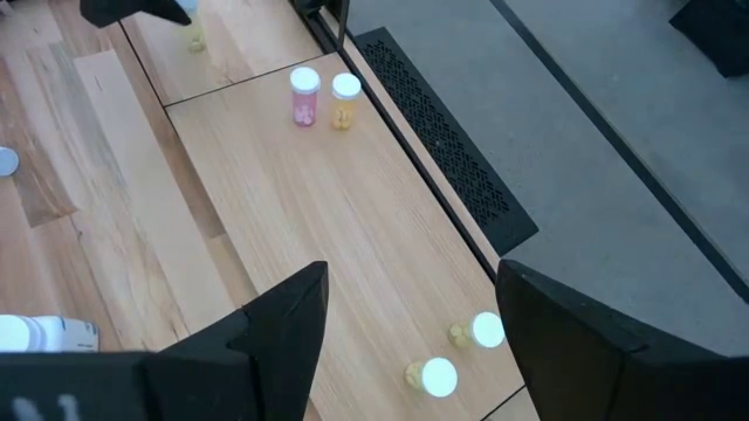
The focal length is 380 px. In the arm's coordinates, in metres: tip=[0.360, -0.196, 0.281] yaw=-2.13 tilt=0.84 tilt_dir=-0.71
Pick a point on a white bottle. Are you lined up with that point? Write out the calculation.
White bottle: pixel (48, 333)
Going straight down, the gripper lands at: (345, 360)
Error right in the image ~ -0.219 m
Error up in the image ~ 0.010 m
Image right, in the arm's axes = (cos(yaw), sin(yaw)) = (cos(-2.13), sin(-2.13)) = (-0.531, -0.848)
Image up, in the arm's axes = (-sin(yaw), cos(yaw)) = (0.848, -0.531)
Move = error right * image right + error up * image up = -0.219 * (-0.531, -0.848) + 0.010 * (0.848, -0.531) = (0.125, 0.180) m
New position = tip + move = (0.360, -0.196) + (0.125, 0.180) = (0.485, -0.016) m
Length of the move = sqrt(0.125**2 + 0.180**2) = 0.219 m
Lined up (within 0.02 m)? 0.219 >= 0.02, so no
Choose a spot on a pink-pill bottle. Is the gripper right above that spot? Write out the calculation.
Pink-pill bottle: pixel (306, 77)
Going straight down, the gripper lands at: (345, 360)
Error right in the image ~ -0.054 m
Error up in the image ~ 0.235 m
Image right, in the arm's axes = (cos(yaw), sin(yaw)) = (cos(-2.13), sin(-2.13)) = (-0.531, -0.848)
Image up, in the arm's axes = (-sin(yaw), cos(yaw)) = (0.848, -0.531)
Move = error right * image right + error up * image up = -0.054 * (-0.531, -0.848) + 0.235 * (0.848, -0.531) = (0.228, -0.079) m
New position = tip + move = (0.360, -0.196) + (0.228, -0.079) = (0.588, -0.275) m
Length of the move = sqrt(0.228**2 + (-0.079)**2) = 0.241 m
Lined up (within 0.02 m)? 0.241 >= 0.02, so no
